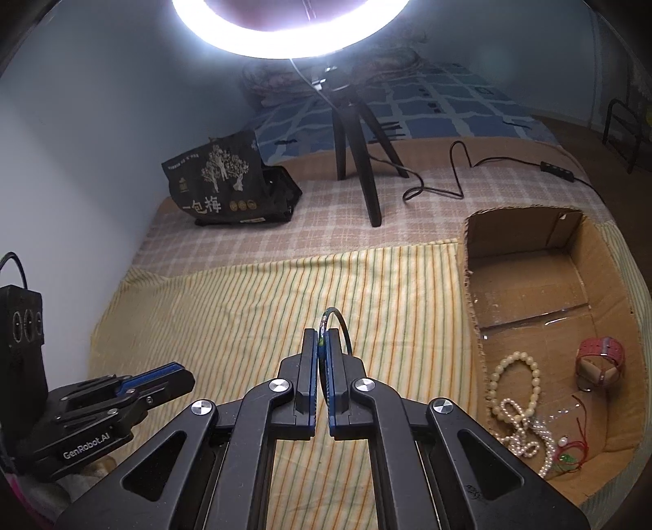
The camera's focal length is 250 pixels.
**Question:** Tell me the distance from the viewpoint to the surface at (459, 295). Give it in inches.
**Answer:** 9 in

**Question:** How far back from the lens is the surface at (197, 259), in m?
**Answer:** 0.38 m

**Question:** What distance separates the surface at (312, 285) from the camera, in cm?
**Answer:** 28 cm

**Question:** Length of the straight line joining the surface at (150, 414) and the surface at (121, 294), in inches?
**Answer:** 11 in

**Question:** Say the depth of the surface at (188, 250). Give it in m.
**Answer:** 0.41 m

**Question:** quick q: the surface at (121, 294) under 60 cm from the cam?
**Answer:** yes

